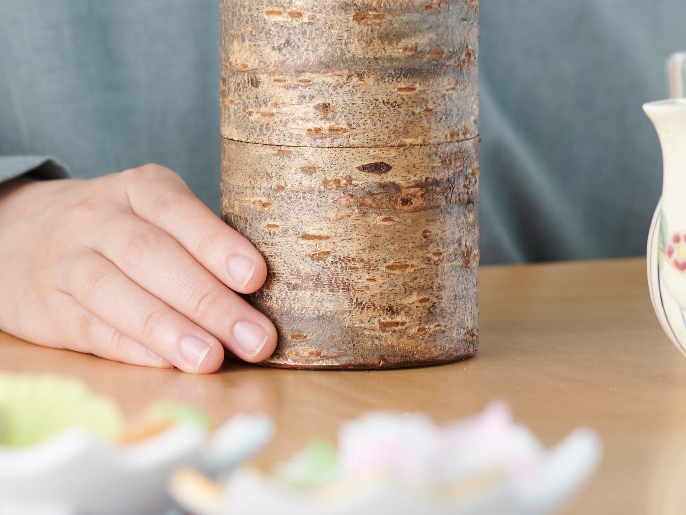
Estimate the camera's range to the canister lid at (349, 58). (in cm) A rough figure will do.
62
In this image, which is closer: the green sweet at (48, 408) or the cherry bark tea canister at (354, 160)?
green sweet
